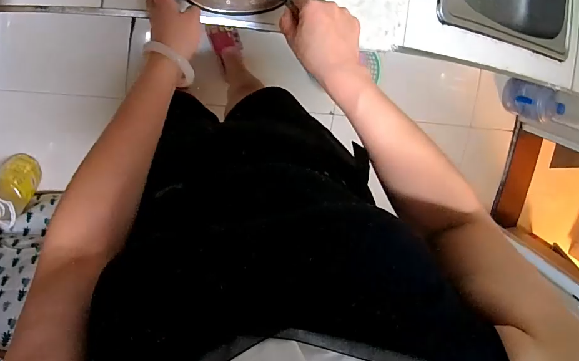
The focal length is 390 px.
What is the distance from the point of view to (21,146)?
1108 millimetres

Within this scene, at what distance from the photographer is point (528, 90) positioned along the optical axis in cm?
155.4

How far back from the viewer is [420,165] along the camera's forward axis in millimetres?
365

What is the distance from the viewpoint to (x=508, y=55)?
79.9 centimetres

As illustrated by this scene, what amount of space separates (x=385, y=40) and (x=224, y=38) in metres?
0.685

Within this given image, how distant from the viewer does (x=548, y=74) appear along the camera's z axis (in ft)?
2.879

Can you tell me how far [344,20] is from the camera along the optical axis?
39.8 centimetres

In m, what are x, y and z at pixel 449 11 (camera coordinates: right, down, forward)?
(0.335, -0.326, 0.677)

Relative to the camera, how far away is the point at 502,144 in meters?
1.871

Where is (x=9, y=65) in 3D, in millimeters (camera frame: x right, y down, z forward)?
(-1108, -421, 1176)

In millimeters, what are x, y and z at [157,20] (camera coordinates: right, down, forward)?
(-154, -186, 405)

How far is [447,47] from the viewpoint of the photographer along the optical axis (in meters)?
0.716

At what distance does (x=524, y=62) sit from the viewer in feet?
2.708
